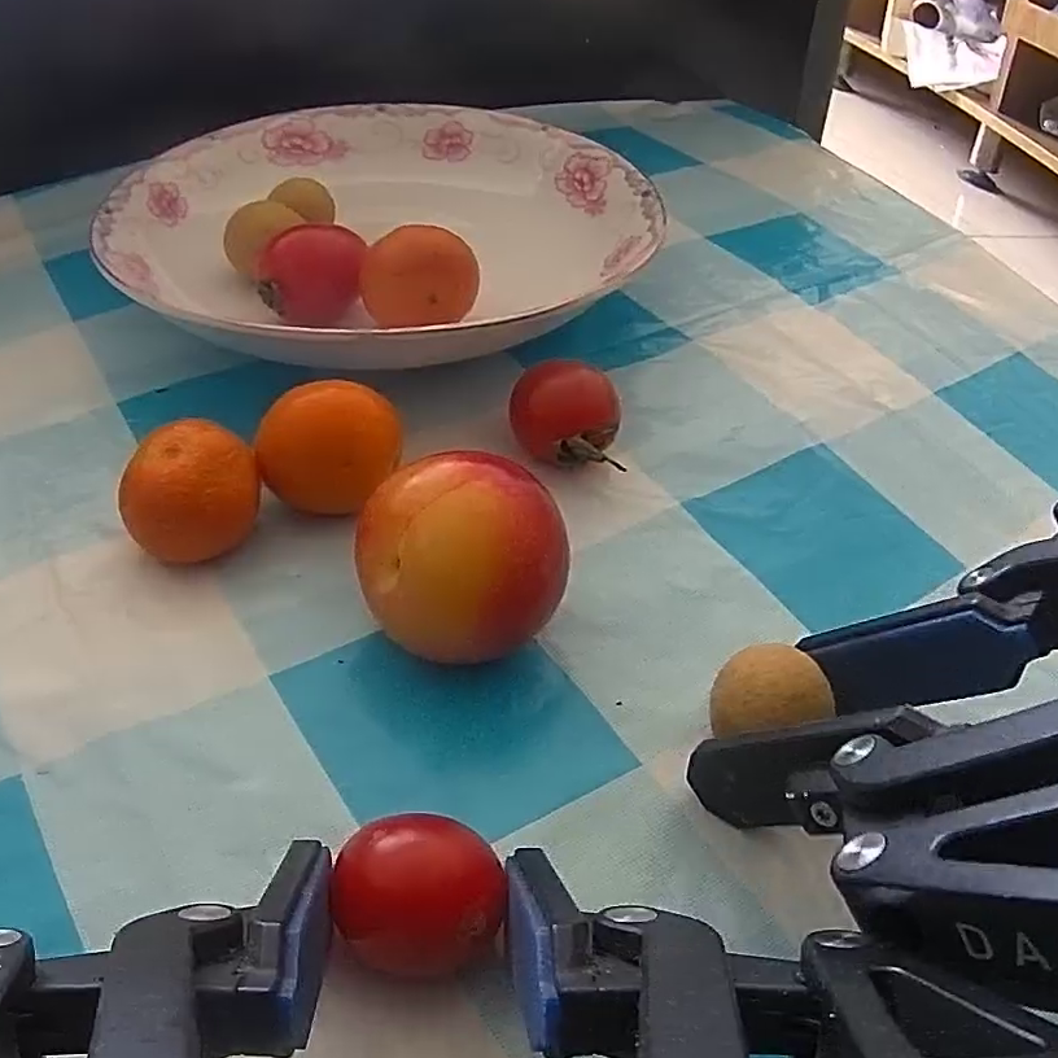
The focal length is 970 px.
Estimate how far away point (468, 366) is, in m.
0.273
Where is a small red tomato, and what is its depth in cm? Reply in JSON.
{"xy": [418, 896], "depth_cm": 13.8}
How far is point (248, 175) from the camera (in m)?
0.326
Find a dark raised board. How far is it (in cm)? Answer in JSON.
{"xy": [166, 5], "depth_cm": 32.0}
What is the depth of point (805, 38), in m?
0.424
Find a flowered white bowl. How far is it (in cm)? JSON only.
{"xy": [597, 218], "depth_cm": 30.1}
